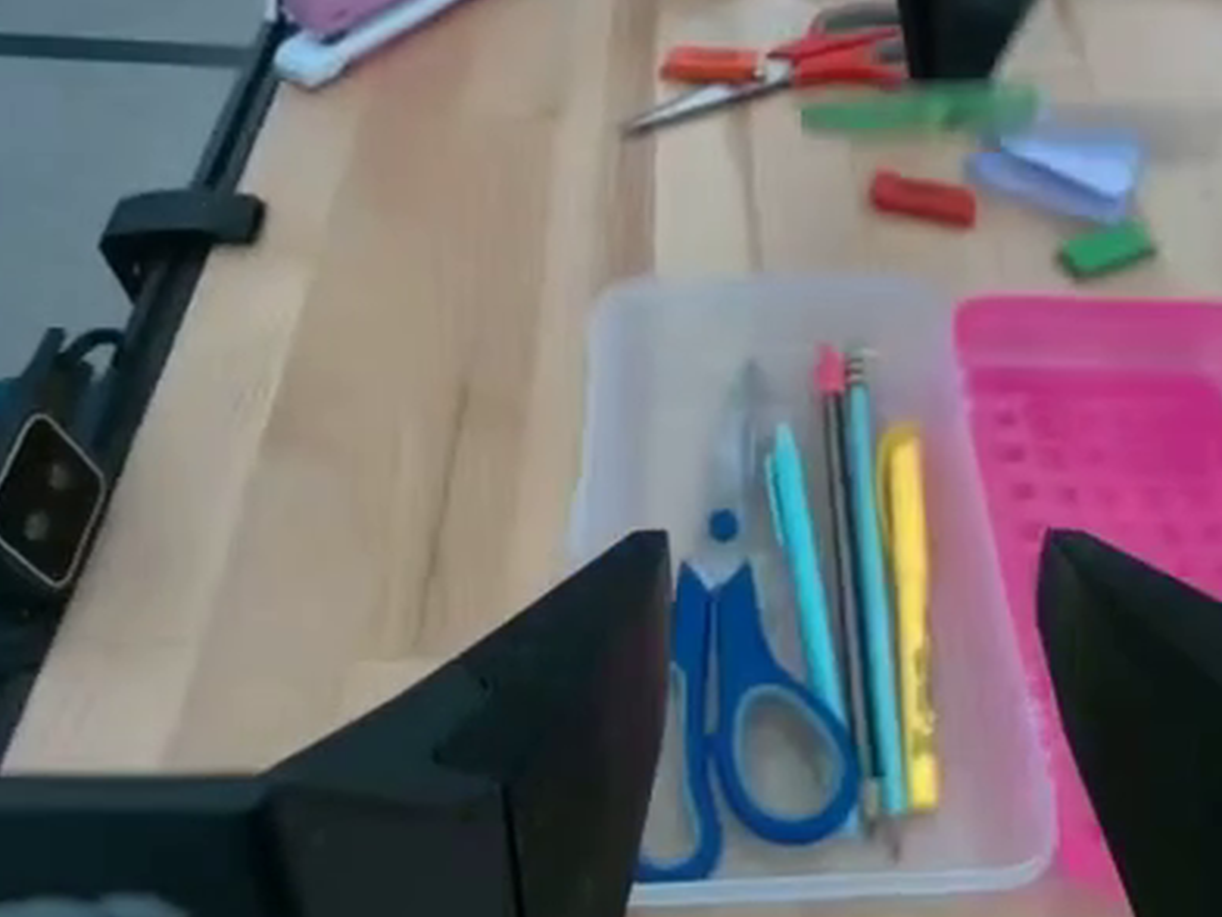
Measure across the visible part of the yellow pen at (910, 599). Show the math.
Physical span ≈ 13.3 cm
Edge pixels: (895, 425), (930, 810)
Span in pixels = √((930 − 895)² + (810 − 425)²) = 387 px
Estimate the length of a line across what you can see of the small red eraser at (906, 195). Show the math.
Physical span ≈ 4.9 cm
Edge pixels: (869, 189), (974, 208)
Span in pixels = √((974 − 869)² + (208 − 189)²) = 107 px
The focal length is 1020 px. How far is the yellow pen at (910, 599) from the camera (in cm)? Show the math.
Depth = focal length × physical span / span in pixels = 1020 × 13.3 / 387 = 35.1 cm
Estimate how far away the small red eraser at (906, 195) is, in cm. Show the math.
Depth = focal length × physical span / span in pixels = 1020 × 4.9 / 107 = 46.7 cm
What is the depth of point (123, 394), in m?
0.368
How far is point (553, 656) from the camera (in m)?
0.074
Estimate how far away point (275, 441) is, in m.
0.362
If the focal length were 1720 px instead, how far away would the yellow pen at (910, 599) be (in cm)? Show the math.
Depth = focal length × physical span / span in pixels = 1720 × 13.3 / 387 = 59.1 cm
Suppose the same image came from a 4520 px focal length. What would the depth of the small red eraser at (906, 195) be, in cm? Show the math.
Depth = focal length × physical span / span in pixels = 4520 × 4.9 / 107 = 207.0 cm
